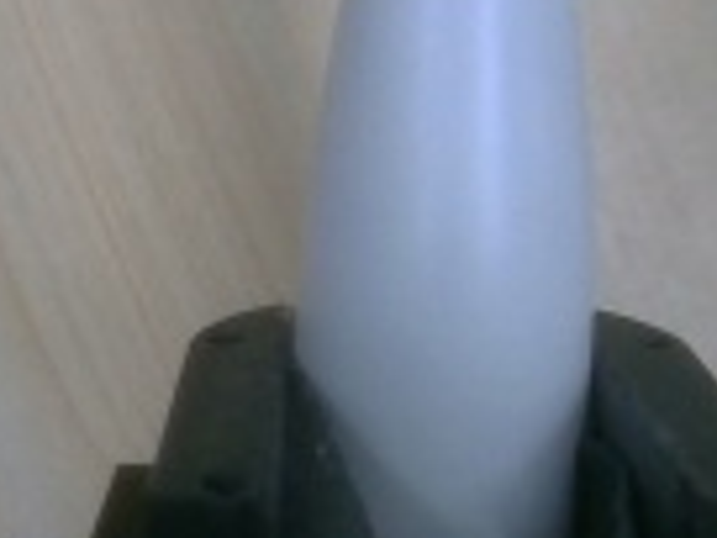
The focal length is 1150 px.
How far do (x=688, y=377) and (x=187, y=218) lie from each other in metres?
0.075

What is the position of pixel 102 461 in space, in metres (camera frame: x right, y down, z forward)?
(-0.033, 0.025, 0.145)

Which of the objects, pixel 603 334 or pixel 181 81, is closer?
pixel 603 334

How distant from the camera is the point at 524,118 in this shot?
0.264ft

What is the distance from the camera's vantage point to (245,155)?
0.146 m

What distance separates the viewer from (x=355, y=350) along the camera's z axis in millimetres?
85

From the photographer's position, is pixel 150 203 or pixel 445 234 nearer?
pixel 445 234

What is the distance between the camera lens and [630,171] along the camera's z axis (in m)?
0.150

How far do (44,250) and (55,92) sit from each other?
0.78 inches

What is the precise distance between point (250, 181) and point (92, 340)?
2.8 cm

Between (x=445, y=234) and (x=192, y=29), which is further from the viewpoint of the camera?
(x=192, y=29)

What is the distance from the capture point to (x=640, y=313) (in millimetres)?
151

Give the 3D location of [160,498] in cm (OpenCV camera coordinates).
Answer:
(-1.3, 1.5, 7.2)

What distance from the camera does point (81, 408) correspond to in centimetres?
14.5

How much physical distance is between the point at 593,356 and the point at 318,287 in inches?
0.93

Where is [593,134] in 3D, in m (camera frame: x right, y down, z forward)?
(0.030, -0.017, 0.149)

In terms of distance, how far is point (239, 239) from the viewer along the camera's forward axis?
14.6 centimetres

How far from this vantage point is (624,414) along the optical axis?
8.6 centimetres

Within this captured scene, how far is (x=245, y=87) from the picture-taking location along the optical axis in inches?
5.73
